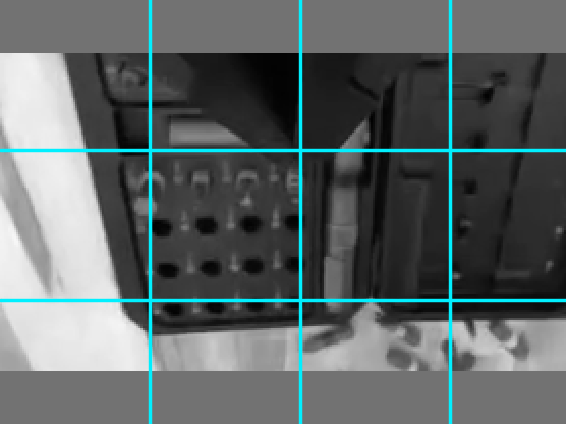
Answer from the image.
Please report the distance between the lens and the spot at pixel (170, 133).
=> 18.3 cm, roughly.
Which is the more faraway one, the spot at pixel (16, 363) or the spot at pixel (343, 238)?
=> Probably the spot at pixel (16, 363).
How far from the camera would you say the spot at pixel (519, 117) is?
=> That's 19.0 cm.
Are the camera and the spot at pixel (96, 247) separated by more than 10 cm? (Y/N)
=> Y
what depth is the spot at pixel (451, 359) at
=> 26.3 cm.
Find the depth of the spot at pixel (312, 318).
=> The spot at pixel (312, 318) sits about 22.9 cm away.
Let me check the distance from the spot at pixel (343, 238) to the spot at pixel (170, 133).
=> I get 7.0 cm.
